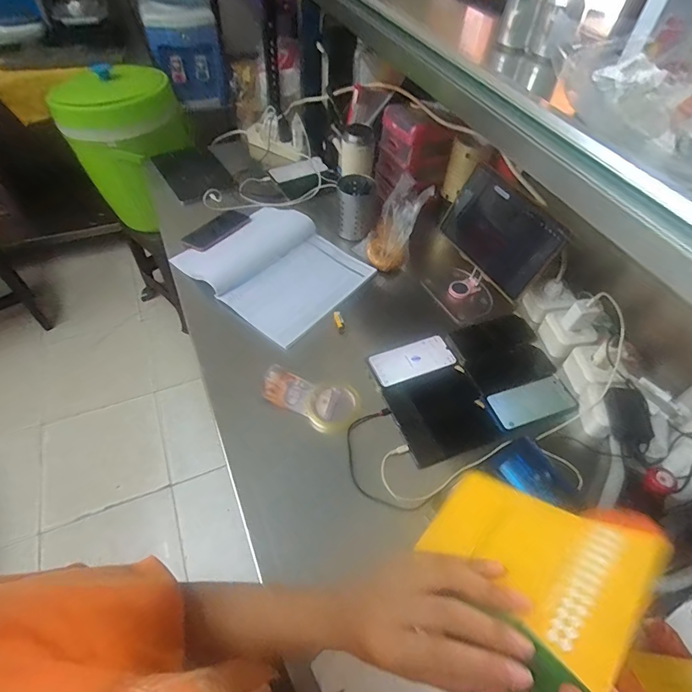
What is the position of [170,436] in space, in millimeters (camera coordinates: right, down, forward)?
(-676, 348, 1602)

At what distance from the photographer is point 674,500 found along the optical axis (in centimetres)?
63.3

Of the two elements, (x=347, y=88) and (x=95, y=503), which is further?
(x=95, y=503)

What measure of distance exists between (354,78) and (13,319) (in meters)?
1.40

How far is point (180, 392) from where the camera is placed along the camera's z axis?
159.0 centimetres

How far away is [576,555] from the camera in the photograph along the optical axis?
0.27m

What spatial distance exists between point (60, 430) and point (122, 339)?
1.388 feet

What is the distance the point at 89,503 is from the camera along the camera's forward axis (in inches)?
53.67

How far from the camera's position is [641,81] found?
1.633 feet

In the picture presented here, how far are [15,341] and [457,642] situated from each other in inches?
70.85

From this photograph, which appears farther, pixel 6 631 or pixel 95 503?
pixel 95 503

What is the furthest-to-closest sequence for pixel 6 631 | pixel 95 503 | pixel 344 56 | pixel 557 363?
pixel 95 503 → pixel 344 56 → pixel 557 363 → pixel 6 631

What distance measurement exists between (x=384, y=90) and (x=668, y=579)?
1.09 m

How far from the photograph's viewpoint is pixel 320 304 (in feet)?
2.85

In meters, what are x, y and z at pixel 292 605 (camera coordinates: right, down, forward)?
(-0.040, 0.193, 0.310)

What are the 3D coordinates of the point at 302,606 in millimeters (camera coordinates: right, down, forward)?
(-32, 192, 307)

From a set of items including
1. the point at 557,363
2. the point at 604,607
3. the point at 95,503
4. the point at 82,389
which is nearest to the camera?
the point at 604,607

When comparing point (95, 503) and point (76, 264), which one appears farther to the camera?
point (76, 264)

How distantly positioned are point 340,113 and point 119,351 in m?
1.20

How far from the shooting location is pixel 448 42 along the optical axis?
126.4cm

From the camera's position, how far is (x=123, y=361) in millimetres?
1622

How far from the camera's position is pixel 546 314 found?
2.777ft

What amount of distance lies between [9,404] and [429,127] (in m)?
1.59
